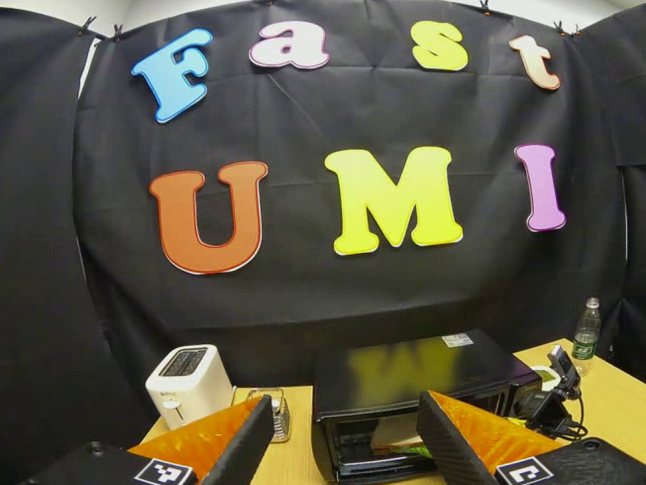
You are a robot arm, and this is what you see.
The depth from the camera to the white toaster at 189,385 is 47.0 centimeters.
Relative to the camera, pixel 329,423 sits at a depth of 33.1 centimeters.
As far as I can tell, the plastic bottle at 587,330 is 47.5 centimeters from the camera.
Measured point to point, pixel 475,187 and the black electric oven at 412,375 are 58.9 centimeters apart.
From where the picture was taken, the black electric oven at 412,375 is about 41.5 centimeters away.
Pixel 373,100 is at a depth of 75.6 centimeters.
